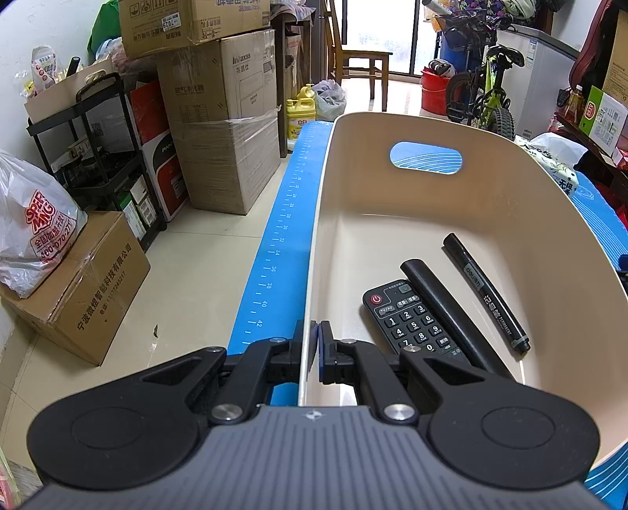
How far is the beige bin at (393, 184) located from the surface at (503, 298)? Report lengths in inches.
6.5 inches

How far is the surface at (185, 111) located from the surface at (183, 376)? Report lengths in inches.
35.8 inches

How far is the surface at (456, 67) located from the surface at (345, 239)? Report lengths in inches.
80.9 inches

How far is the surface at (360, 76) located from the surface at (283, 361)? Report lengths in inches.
81.6 inches

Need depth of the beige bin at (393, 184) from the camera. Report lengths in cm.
30.0 centimetres

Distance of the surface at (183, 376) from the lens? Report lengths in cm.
7.5 centimetres

